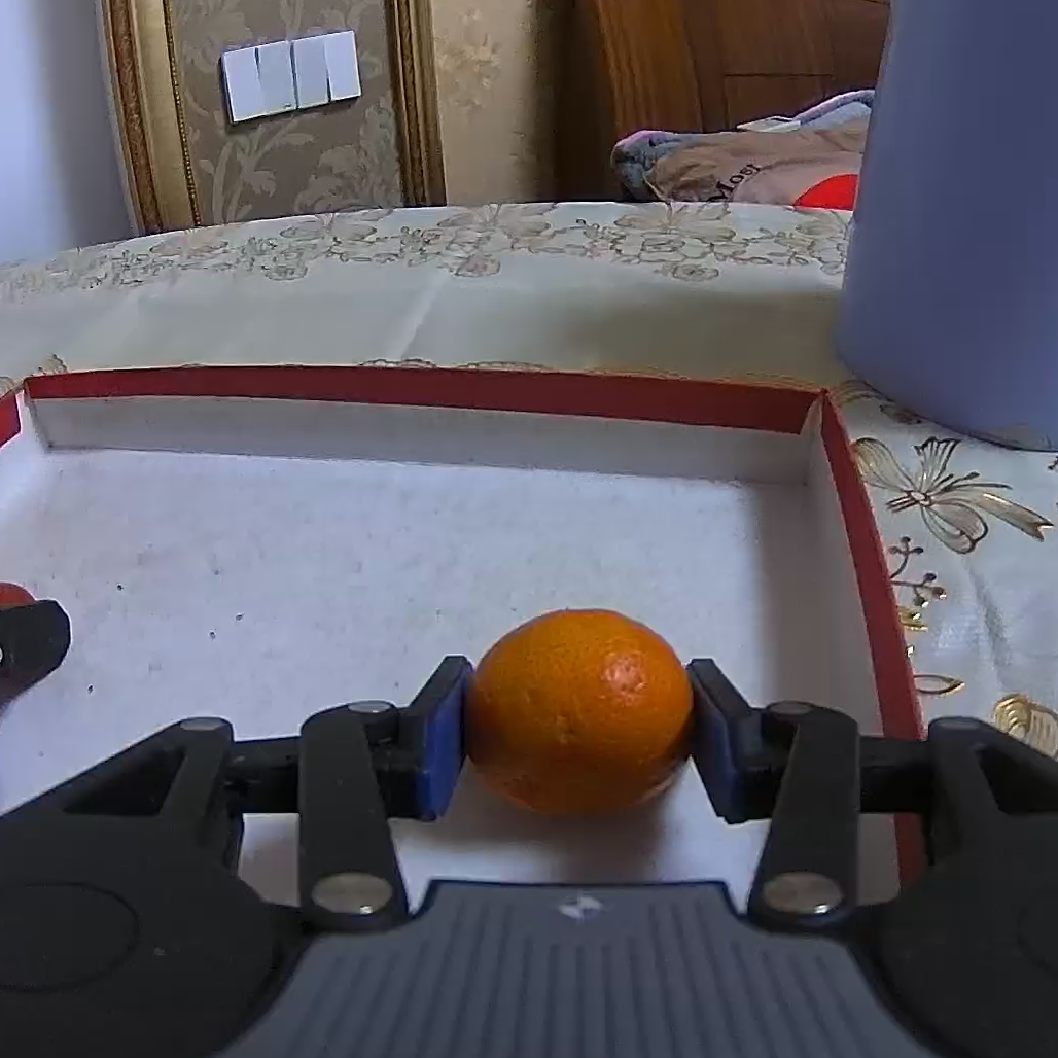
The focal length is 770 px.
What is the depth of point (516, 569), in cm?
21.5
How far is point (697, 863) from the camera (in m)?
0.143
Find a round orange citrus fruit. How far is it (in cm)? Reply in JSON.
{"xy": [582, 723], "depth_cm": 11.4}
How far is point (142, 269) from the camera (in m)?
0.477
